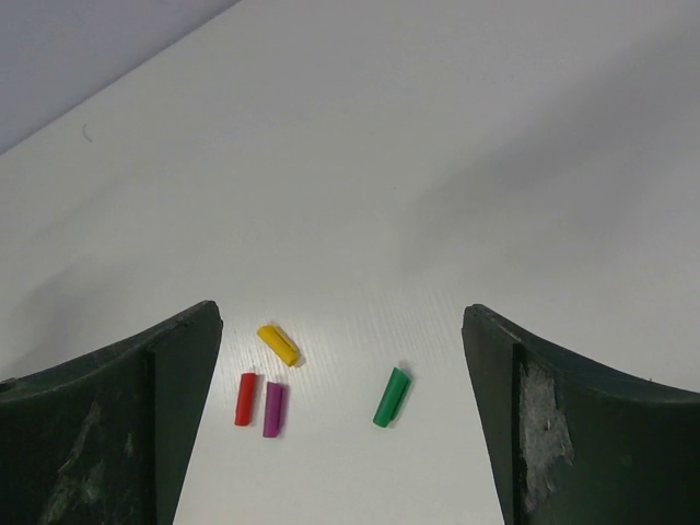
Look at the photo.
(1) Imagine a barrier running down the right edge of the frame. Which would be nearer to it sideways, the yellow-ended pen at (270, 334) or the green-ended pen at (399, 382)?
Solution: The green-ended pen
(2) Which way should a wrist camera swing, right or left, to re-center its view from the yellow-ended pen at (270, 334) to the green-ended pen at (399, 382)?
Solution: Right
